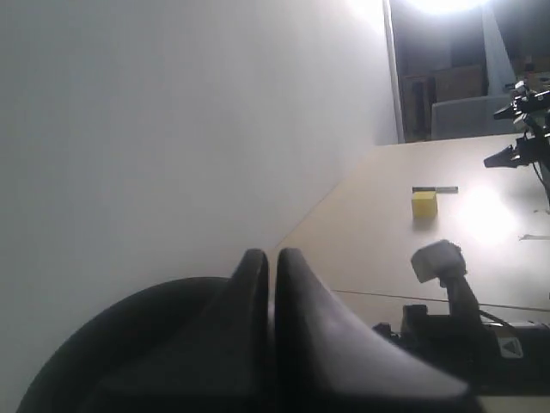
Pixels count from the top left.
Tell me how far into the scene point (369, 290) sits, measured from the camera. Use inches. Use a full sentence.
Along the camera's viewing axis, point (369, 290) is 35.5 inches out.
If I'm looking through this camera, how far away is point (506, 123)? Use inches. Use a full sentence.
From where the picture was taken, point (506, 123) is about 92.5 inches away.
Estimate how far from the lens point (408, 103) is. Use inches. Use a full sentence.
The estimated depth of point (408, 103) from the camera is 103.5 inches.
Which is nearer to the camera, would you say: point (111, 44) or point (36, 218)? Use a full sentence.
Comparing point (111, 44) with point (36, 218), the nearer to the camera is point (36, 218).
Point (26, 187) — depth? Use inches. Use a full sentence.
The distance from the camera to point (26, 187) is 23.2 inches.
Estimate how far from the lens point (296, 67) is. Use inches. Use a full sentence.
Along the camera's viewing axis, point (296, 67) is 49.6 inches out.
